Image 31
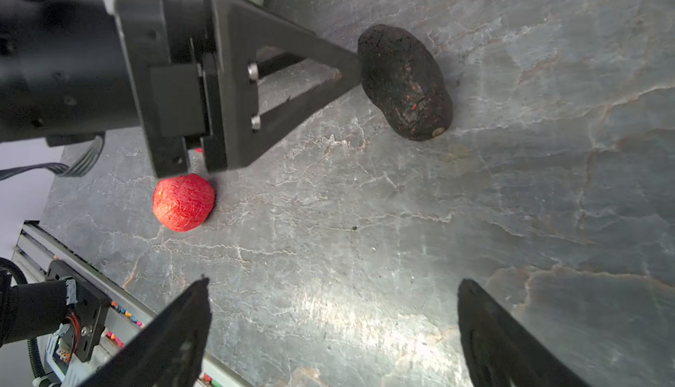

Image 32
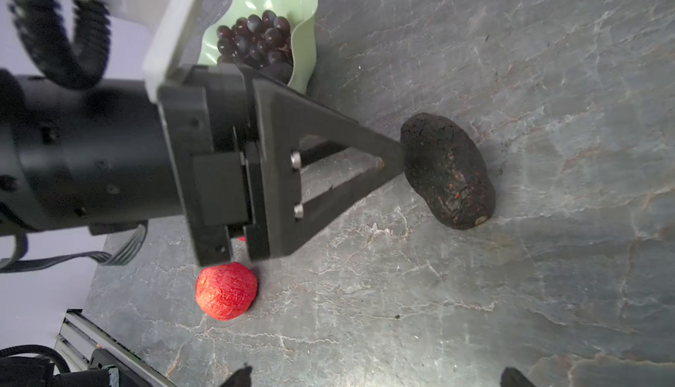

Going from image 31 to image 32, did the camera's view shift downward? No.
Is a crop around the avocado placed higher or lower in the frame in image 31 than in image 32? Higher.
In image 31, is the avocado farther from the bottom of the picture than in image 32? Yes.
